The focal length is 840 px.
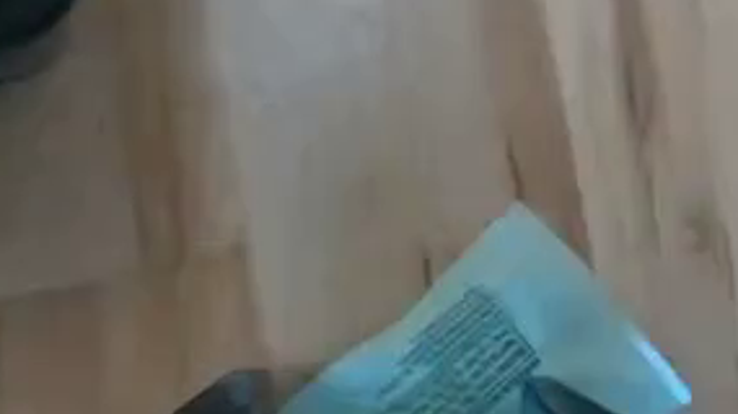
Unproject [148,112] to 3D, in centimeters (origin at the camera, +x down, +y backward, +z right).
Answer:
(-1.2, -10.6, -2.8)

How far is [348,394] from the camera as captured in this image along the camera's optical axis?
105mm

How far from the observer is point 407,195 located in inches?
4.24

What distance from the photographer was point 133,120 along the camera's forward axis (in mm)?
106

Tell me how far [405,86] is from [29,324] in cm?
5.6

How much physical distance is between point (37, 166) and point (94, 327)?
0.02 meters

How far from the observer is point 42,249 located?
0.340 feet

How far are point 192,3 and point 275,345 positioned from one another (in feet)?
0.15

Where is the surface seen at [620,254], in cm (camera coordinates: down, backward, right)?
(0.6, -10.9, 3.2)

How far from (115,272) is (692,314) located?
7.4cm

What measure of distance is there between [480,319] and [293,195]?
28mm

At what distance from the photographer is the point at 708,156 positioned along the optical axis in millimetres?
111

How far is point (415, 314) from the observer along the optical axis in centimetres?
10.7

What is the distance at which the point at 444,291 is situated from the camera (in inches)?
4.22

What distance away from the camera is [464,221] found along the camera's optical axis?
0.11m

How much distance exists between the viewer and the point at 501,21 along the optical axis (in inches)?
4.35

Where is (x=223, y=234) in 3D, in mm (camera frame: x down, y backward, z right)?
(4, -106, -18)
